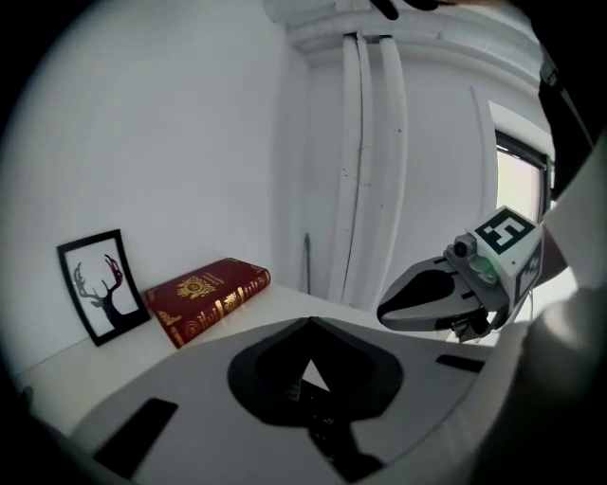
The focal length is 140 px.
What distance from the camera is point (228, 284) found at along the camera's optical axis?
0.985ft

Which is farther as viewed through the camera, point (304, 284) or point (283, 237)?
point (304, 284)

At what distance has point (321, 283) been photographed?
3.300 ft

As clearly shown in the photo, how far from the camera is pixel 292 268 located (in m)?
0.897

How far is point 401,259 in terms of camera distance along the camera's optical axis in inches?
29.71

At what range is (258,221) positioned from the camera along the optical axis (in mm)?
565

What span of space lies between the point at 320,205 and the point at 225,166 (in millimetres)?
593

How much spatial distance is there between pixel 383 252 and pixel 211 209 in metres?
0.666

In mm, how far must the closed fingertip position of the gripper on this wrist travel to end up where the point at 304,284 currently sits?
980

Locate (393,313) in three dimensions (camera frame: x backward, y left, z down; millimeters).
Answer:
(-129, -92, 72)

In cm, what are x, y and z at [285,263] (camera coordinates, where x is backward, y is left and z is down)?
(-81.5, 11.7, 10.9)

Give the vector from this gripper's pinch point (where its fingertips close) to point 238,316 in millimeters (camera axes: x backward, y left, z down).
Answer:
(-159, 152, 100)

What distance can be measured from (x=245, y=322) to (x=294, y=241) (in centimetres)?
63.3

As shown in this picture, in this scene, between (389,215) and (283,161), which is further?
(283,161)

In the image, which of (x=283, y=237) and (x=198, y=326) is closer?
(x=198, y=326)

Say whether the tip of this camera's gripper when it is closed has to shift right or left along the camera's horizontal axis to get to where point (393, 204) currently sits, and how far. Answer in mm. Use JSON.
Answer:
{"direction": "right", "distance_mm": 343}

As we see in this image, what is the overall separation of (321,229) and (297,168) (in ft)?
1.316

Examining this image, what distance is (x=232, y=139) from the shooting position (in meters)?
0.373

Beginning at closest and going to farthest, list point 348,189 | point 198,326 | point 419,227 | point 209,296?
point 198,326 < point 209,296 < point 348,189 < point 419,227

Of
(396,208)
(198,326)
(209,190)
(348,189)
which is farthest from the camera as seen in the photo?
(348,189)

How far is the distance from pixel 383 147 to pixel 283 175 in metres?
0.465

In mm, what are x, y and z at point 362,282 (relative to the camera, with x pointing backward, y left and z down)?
(-658, -275, 184)

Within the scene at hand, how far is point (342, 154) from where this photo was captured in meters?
0.553

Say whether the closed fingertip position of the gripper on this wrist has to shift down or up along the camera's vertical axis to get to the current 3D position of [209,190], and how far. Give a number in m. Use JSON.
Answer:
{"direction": "up", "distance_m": 0.212}

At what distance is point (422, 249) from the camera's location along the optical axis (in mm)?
688

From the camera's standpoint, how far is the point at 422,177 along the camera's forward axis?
1.958ft

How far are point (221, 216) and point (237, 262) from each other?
157 mm
